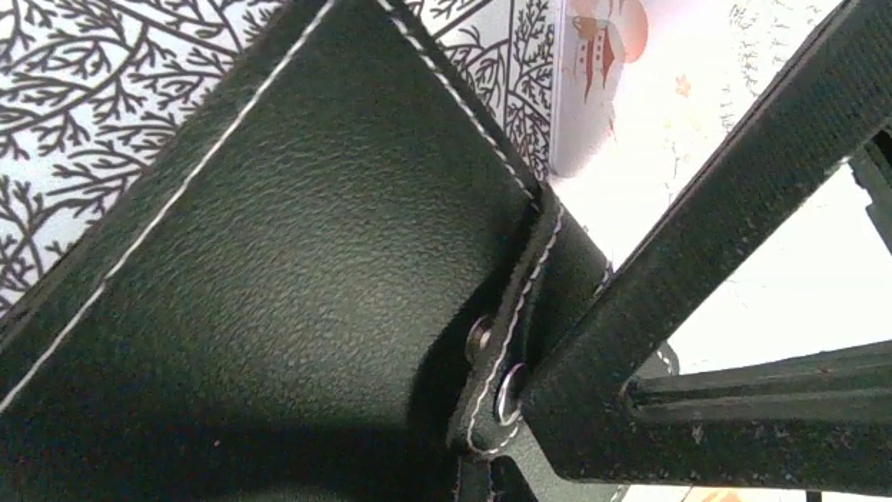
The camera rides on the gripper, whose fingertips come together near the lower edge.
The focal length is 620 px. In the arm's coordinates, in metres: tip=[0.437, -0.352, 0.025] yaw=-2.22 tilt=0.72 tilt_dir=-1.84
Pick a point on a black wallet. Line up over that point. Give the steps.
Black wallet: at (173, 445)
Where the gripper would land: (415, 448)
Offset right in the picture ≈ -0.040 m
Offset up in the picture ≈ 0.018 m
Picture right, in the arm's axes = (cos(yaw), sin(yaw)) = (cos(-2.22), sin(-2.22)) = (-0.605, -0.797)
Picture up, in the arm's axes = (-sin(yaw), cos(yaw)) = (0.797, -0.605)
Move = offset right · picture right + offset up · picture up = -0.040 · (-0.605, -0.797) + 0.018 · (0.797, -0.605) = (0.039, 0.021) m
Goal = tip + move = (0.437, -0.352) + (0.039, 0.021) = (0.476, -0.331) m
Distance to move = √(0.039² + 0.021²) = 0.044 m
Lined up before moving (within 0.02 m)? 0.044 ≥ 0.02, so no
